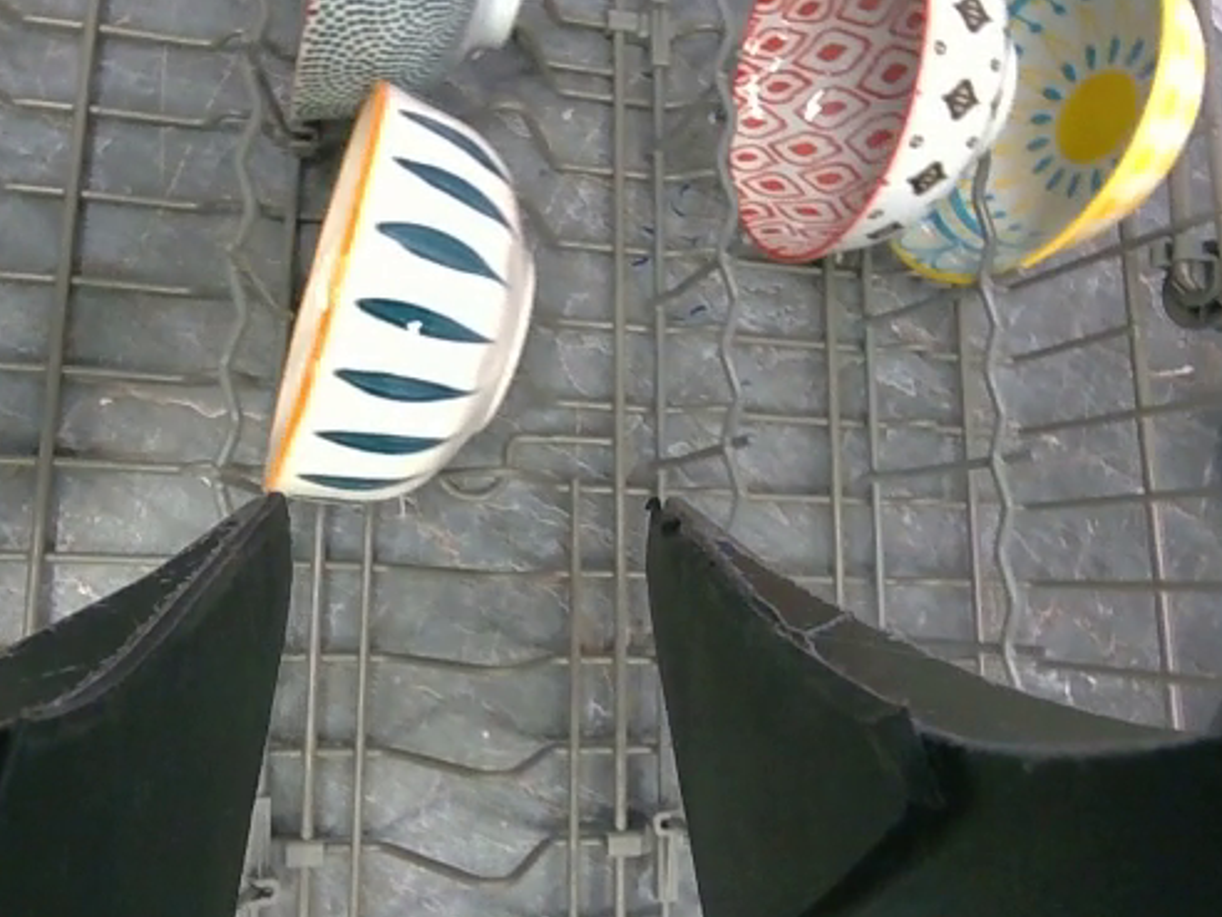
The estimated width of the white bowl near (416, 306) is 54 millimeters.
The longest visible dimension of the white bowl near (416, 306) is 94 millimeters.
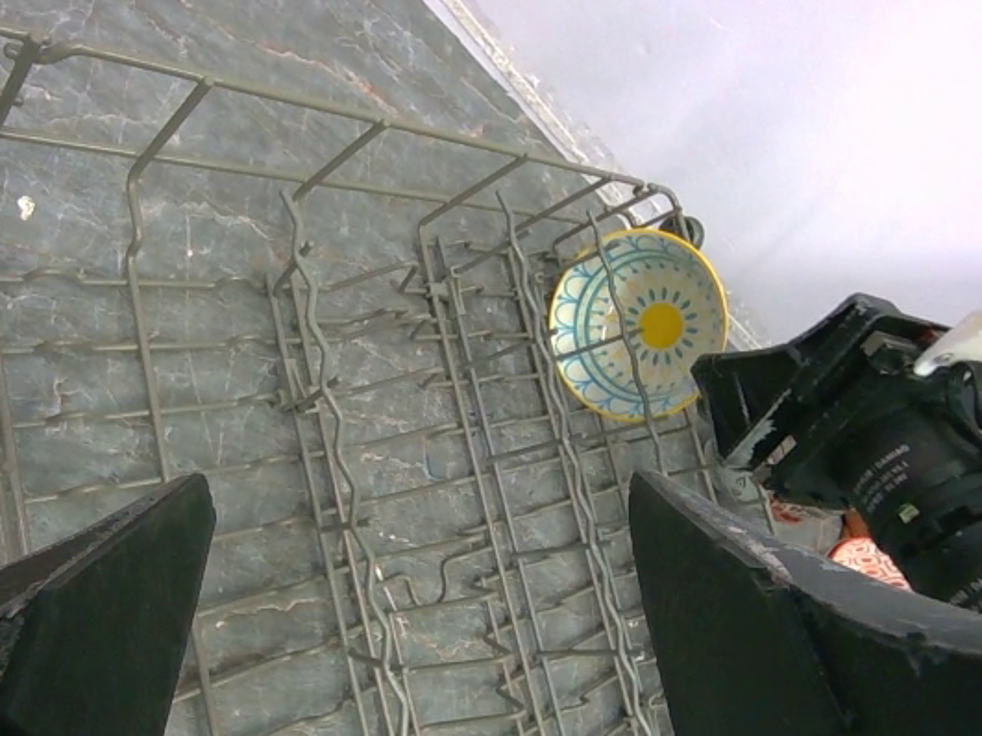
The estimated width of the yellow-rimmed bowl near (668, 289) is 119 millimeters.
